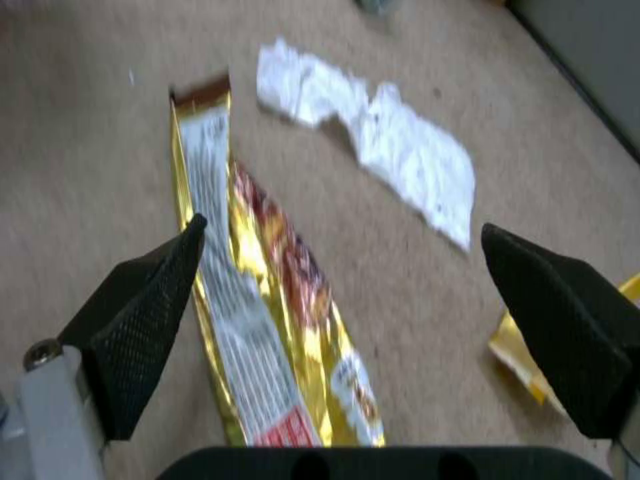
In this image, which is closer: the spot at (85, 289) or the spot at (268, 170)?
the spot at (85, 289)
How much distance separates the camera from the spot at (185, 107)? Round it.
about 0.19 metres
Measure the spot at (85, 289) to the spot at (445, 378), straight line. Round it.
about 0.19 metres
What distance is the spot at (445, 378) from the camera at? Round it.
about 0.19 metres
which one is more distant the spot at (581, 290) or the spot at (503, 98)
the spot at (503, 98)
